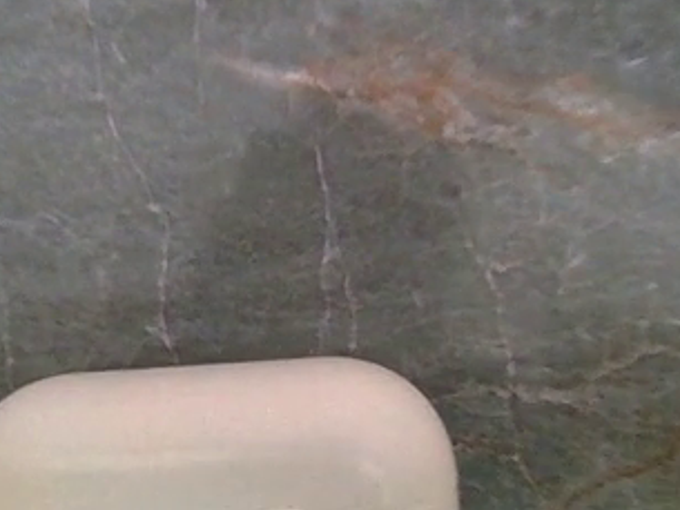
**Question:** How much distance separates the camera from point <623, 393>?
[A] 78 millimetres [B] 52 millimetres [C] 117 millimetres [D] 34 millimetres
**Answer:** C

**Question:** Does point <571, 393> fall at a range of less than 90 millimetres from the camera?
[A] Yes [B] No
**Answer:** B

**Question:** depth from camera for point <625, 141>
[A] 68 millimetres [B] 192 millimetres [C] 324 millimetres [D] 114 millimetres
**Answer:** D

**Question:** How far does the camera sit from point <241, 486>?
[A] 208 millimetres [B] 98 millimetres
**Answer:** B

**Question:** I want to know how far point <623, 393> is from point <649, 277>.
[A] 15 millimetres [B] 68 millimetres [C] 32 millimetres [D] 143 millimetres
**Answer:** A

**Question:** What's the camera depth reading for point <649, 277>?
[A] 558 millimetres [B] 330 millimetres [C] 116 millimetres [D] 195 millimetres
**Answer:** C

**Question:** how far is it point <625, 141> to point <340, 475>
[A] 178 millimetres [B] 56 millimetres [C] 99 millimetres
**Answer:** B

